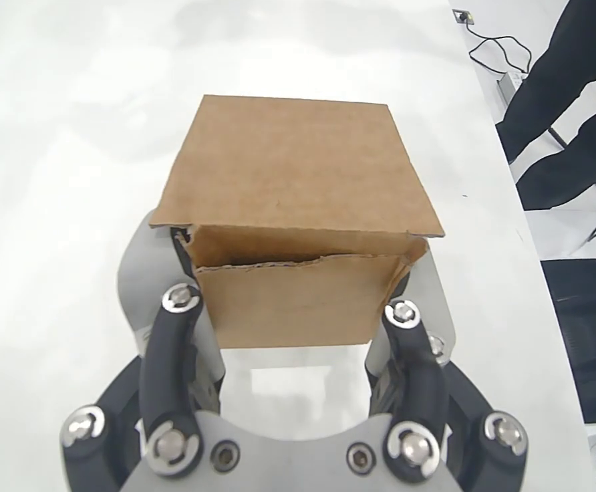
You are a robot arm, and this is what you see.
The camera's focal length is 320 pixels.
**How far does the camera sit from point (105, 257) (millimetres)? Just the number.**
236

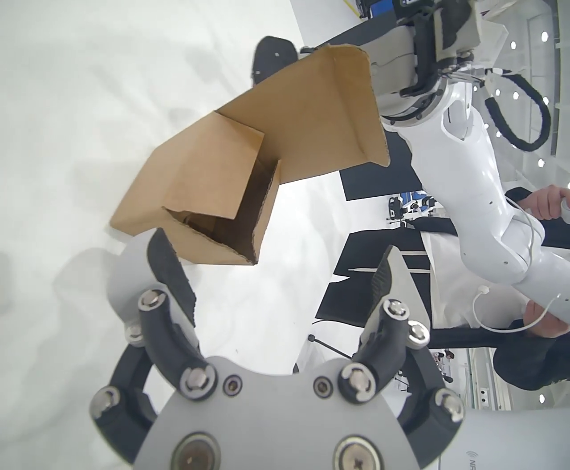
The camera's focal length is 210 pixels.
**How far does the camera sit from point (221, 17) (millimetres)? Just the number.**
258

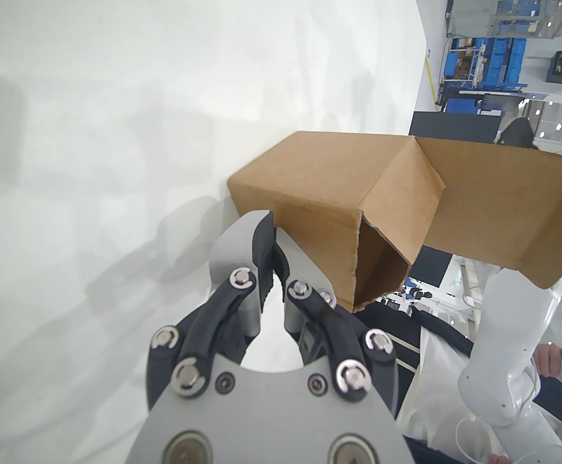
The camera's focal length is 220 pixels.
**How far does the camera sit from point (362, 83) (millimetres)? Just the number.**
241

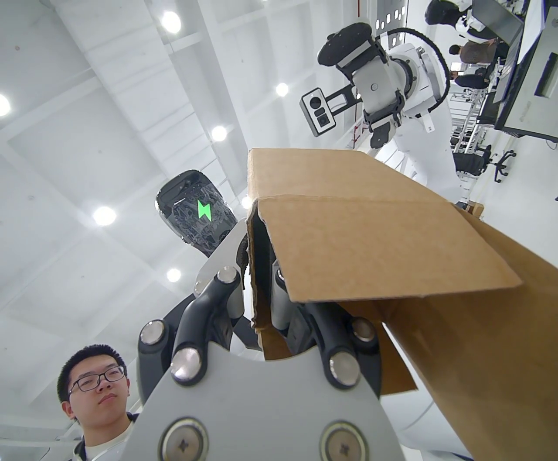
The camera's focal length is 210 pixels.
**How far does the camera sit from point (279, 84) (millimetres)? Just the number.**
4450

